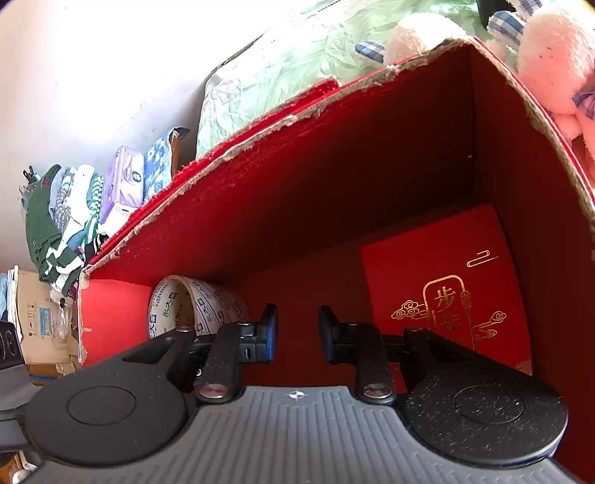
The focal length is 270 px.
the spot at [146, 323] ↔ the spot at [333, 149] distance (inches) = 9.1
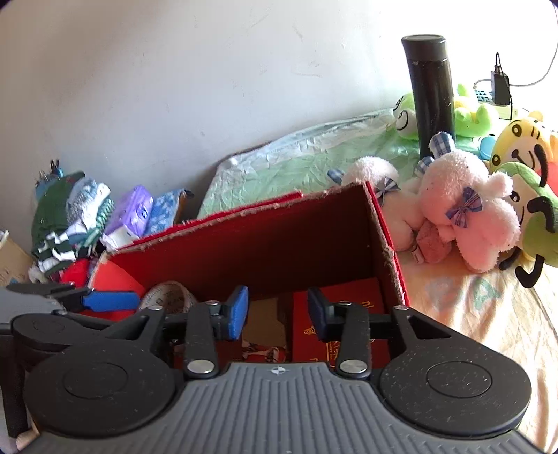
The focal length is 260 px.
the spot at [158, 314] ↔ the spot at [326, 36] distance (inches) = 22.1
